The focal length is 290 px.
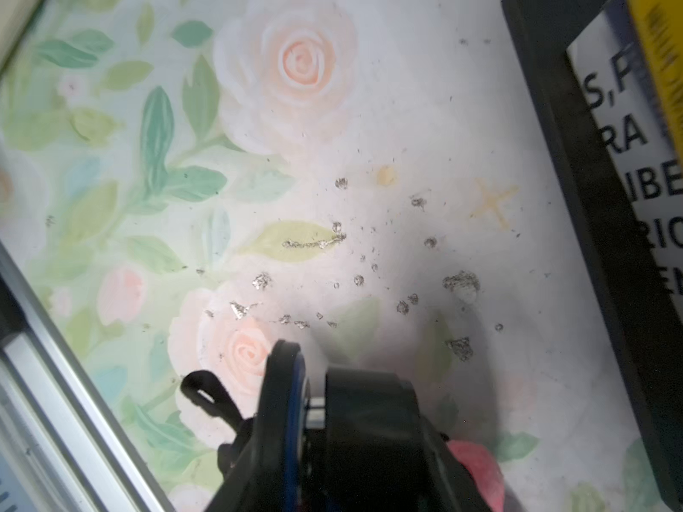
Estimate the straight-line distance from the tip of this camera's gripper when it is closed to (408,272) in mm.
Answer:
104

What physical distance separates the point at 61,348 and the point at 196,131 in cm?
17.7

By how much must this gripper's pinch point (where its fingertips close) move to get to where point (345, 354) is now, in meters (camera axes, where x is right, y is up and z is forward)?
(0.004, -0.006, 0.089)

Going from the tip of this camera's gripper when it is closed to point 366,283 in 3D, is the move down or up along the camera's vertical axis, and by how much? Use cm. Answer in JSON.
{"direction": "up", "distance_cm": 3.7}

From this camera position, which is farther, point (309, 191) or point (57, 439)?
point (57, 439)

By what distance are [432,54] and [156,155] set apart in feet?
0.599

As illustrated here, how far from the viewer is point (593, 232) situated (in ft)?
0.527

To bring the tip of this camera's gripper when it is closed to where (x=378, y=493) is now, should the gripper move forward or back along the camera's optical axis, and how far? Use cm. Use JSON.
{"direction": "back", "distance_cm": 2.7}

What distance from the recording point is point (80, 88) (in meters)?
0.193

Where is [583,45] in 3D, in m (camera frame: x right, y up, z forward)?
(0.117, 0.095, 0.144)

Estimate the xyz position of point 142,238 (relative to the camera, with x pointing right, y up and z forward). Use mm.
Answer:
(-135, 11, 193)

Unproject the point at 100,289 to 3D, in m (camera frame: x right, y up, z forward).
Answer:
(-0.169, -0.023, 0.197)

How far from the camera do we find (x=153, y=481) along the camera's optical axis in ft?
0.655

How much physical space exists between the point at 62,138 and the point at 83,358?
0.144 m

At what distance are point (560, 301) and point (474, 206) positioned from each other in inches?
2.83

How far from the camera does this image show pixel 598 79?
144mm

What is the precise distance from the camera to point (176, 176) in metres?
0.189

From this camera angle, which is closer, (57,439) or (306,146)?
(306,146)

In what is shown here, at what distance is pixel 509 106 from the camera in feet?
0.558

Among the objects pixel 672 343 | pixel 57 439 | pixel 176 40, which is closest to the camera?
pixel 672 343

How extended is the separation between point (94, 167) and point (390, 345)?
0.748ft

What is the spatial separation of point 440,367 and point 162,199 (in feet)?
0.679

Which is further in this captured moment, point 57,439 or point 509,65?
point 57,439

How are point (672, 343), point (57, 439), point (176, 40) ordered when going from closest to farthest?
point (672, 343) < point (176, 40) < point (57, 439)

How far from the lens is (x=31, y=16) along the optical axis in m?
0.194

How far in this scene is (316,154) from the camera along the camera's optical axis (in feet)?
0.590

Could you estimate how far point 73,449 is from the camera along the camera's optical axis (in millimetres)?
204
